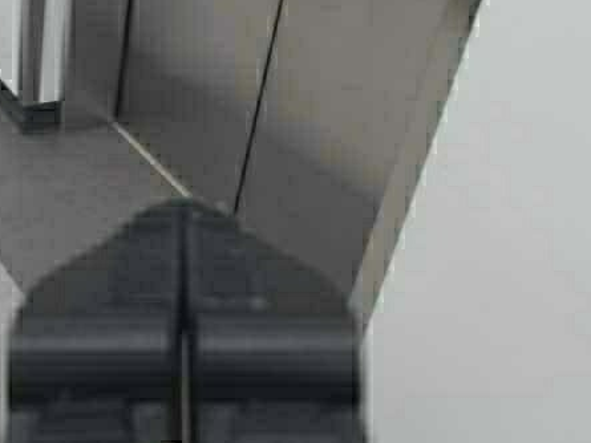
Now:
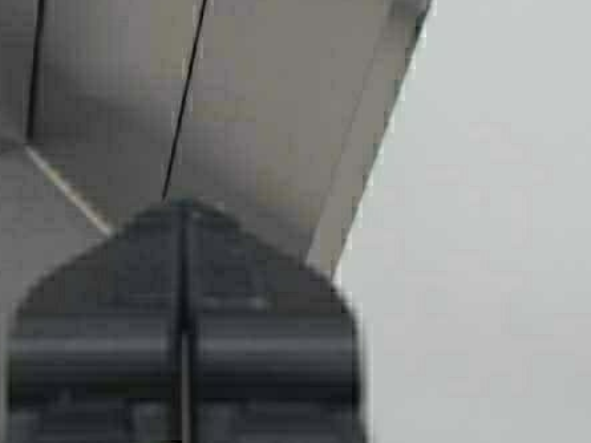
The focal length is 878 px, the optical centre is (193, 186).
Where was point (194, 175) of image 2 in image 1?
[270, 148]
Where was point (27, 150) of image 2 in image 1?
[115, 127]
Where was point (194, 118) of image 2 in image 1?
[271, 96]
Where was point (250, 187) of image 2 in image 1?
[322, 157]
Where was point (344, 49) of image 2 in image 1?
[410, 30]
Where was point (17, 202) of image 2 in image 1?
[107, 174]
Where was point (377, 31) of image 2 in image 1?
[440, 12]
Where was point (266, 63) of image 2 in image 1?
[338, 43]
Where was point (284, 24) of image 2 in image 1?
[356, 8]
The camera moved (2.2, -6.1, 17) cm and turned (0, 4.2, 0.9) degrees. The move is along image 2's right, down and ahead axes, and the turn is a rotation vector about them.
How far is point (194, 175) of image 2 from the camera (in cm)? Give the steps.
Match in image 1: (270, 148)
Lens distortion: small
With the camera's turn undone = (270, 148) rotated by (0, -4.2, -0.9) degrees = (205, 147)
Shift in y = 147 - 175 = -28 px
Pixels from centre = 147 - 186 = -39 px
Depth = (focal length * move down - pixels from centre * move ahead) / shift = (878 * (-6.1) - (-39) * 17) / (-28) = (-5355.8 - (-663)) / (-28) = -4692.8 / (-28) = 167.6 cm
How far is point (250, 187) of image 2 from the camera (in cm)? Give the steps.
Match in image 1: (322, 157)
Lens distortion: small
With the camera's turn undone = (322, 157) rotated by (0, -4.2, -0.9) degrees = (256, 156)
Shift in y = 156 - 187 = -31 px
Pixels from centre = 156 - 186 = -30 px
Depth = (focal length * move down - pixels from centre * move ahead) / shift = (878 * (-6.1) - (-30) * 17) / (-31) = (-5355.8 - (-510)) / (-31) = -4845.8 / (-31) = 156.3 cm
